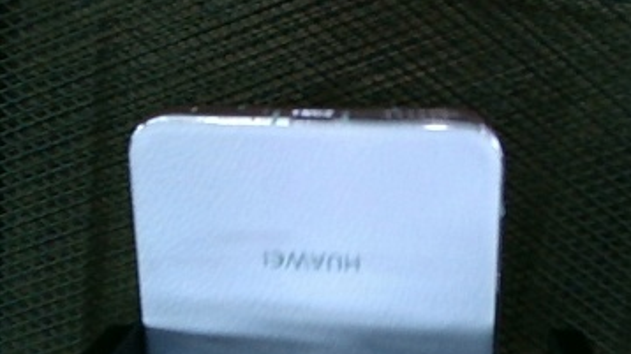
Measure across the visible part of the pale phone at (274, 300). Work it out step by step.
Real size ≈ 7.0 cm
Endpoints: (140, 297), (496, 307)
Size in pixels = √((496 - 140)² + (307 - 297)²) = 356 px
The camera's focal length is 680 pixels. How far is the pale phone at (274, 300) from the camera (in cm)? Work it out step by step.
Depth = focal length · real size / size in pixels = 680 · 7.0 / 356 = 13.4 cm
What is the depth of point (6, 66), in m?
0.210
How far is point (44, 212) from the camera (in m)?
0.222
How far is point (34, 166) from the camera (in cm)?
21.8
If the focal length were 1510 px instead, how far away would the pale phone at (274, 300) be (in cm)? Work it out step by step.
Depth = focal length · real size / size in pixels = 1510 · 7.0 / 356 = 29.7 cm
